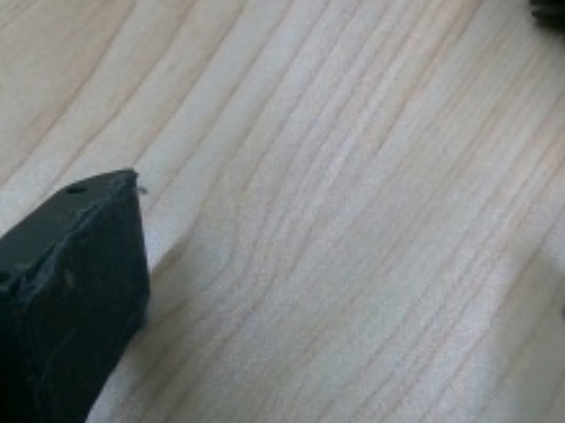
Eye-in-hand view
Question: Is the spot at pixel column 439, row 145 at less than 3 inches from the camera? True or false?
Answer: False.

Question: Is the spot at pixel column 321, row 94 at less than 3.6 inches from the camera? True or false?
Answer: False.

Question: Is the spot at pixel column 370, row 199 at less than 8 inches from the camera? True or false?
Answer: True.

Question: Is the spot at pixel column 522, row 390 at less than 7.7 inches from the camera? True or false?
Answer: True.

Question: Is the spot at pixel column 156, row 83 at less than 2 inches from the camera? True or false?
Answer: False.

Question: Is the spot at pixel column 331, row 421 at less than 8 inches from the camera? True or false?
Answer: True.

